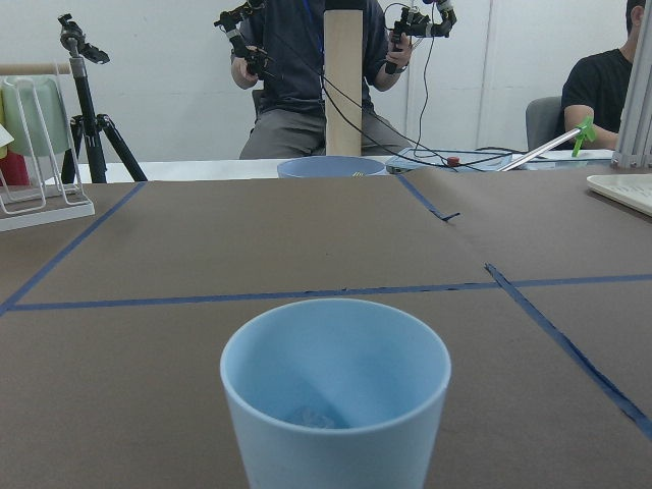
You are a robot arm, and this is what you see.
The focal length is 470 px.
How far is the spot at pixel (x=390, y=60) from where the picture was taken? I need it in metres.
1.496 metres

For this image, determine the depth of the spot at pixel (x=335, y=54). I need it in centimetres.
124.5 centimetres

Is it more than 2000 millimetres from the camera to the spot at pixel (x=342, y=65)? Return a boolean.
false

